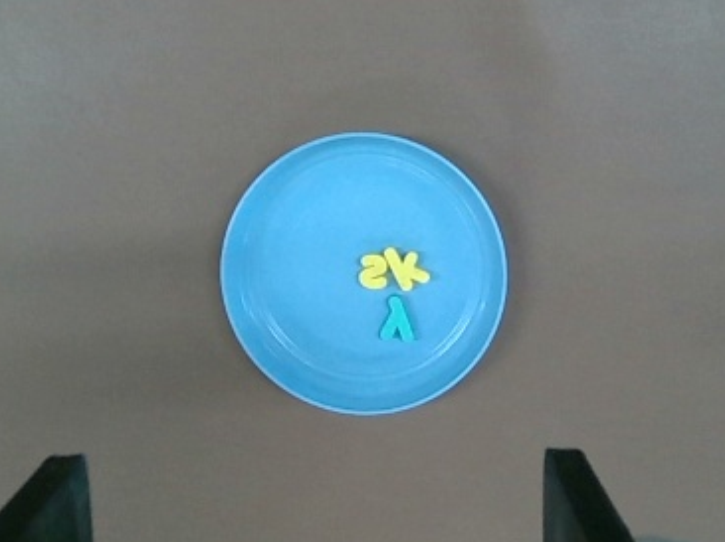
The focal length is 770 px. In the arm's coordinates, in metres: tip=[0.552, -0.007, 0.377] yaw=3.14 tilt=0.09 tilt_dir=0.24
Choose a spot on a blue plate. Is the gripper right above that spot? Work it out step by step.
Blue plate: at (365, 262)
Spot straight below the gripper: (400, 206)
Offset right in the picture: about -0.025 m
Offset up in the picture: about -0.039 m
Picture right, in the arm's axes = (cos(yaw), sin(yaw)) = (cos(3.14), sin(3.14)) = (-1.000, 0.002)
Picture up, in the arm's axes = (-sin(yaw), cos(yaw)) = (-0.002, -1.000)
Move = offset right * picture right + offset up * picture up = -0.025 * (-1.000, 0.002) + (-0.039) * (-0.002, -1.000) = (0.025, 0.039) m
Target = tip + move = (0.552, -0.007) + (0.025, 0.039) = (0.577, 0.032) m
Distance to move = sqrt(0.025^2 + 0.039^2) = 0.046 m
Lined up (within 0.02 m)? 0.046 >= 0.02, so no
